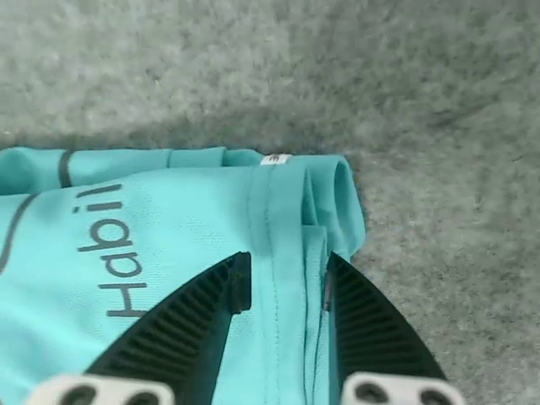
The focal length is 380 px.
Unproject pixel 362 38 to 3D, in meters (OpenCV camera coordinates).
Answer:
(0.030, -0.060, 0.138)

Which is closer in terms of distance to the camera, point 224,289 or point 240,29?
point 224,289

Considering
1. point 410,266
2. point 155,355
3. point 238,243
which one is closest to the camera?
point 155,355

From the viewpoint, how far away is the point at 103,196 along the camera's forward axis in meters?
0.136

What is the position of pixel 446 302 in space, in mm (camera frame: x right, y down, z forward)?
(78, 46, 176)

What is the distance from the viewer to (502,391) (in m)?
0.194

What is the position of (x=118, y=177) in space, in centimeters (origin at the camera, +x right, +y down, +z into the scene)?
(-6.0, -1.0, 14.2)

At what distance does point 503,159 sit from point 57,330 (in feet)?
0.616

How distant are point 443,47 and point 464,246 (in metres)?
0.083

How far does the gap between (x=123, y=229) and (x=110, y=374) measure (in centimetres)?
6.8

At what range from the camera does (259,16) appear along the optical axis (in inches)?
5.40

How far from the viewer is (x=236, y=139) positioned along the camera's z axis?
153 mm

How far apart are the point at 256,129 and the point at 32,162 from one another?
0.087 m

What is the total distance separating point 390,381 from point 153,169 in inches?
4.28

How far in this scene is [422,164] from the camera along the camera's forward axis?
0.154 meters

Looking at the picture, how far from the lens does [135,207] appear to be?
13.5 cm

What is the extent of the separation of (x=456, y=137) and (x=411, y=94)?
25mm

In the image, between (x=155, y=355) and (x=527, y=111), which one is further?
(x=527, y=111)

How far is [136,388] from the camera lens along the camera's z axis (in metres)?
0.071

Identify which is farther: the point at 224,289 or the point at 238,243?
the point at 238,243

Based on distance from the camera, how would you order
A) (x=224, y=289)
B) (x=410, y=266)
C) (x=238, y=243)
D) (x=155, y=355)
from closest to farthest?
(x=155, y=355)
(x=224, y=289)
(x=238, y=243)
(x=410, y=266)

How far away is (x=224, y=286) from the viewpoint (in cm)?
11.3

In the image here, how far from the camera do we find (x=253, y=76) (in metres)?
0.144
